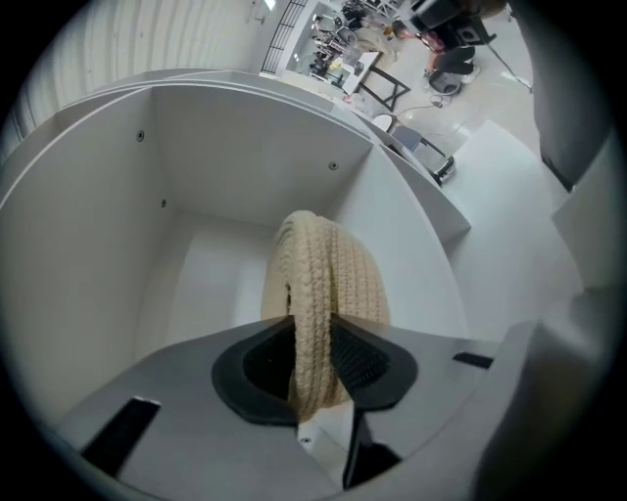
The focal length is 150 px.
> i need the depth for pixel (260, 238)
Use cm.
29.6 cm
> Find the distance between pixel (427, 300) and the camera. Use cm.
9.1 cm
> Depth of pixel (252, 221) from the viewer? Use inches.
11.8 in
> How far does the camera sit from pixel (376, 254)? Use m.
0.152 m
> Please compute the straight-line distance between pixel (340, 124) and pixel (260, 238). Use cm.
24.4 cm
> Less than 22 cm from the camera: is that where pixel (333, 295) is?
Yes
